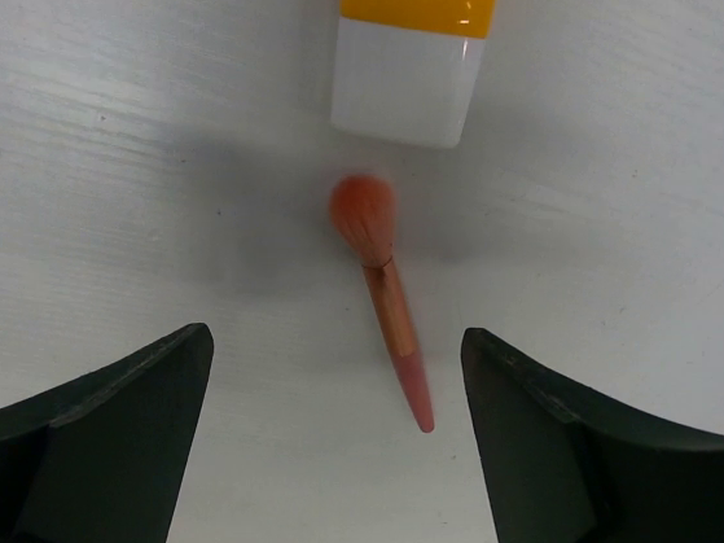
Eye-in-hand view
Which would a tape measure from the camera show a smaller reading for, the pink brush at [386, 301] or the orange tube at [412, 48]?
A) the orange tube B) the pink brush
A) the orange tube
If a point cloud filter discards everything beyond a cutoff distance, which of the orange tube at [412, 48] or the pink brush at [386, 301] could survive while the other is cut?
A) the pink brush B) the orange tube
B) the orange tube
